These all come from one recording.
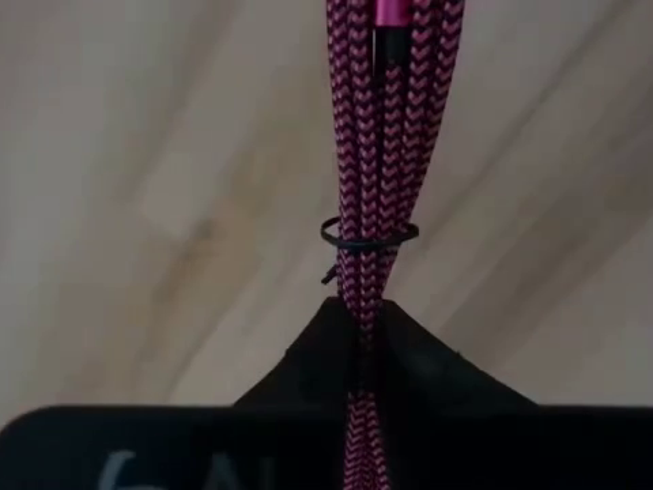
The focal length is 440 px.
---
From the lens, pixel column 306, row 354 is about seventy-five millimetres away.
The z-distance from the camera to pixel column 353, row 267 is ninety-three millimetres.
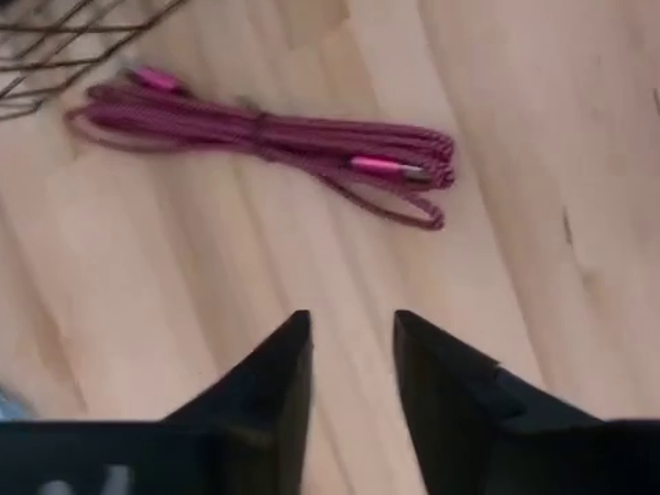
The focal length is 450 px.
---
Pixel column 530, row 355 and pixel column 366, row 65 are one hundred twenty-two millimetres apart.
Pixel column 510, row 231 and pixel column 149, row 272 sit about one hundred seventy millimetres from each other.
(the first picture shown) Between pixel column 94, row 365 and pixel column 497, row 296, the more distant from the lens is pixel column 94, row 365.
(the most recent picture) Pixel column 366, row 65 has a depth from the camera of one hundred sixty-six millimetres.
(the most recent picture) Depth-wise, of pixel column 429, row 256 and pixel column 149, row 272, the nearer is pixel column 429, row 256.
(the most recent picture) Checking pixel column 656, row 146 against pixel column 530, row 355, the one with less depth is pixel column 656, row 146.
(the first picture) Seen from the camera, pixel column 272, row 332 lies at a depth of one hundred fifty-nine millimetres.
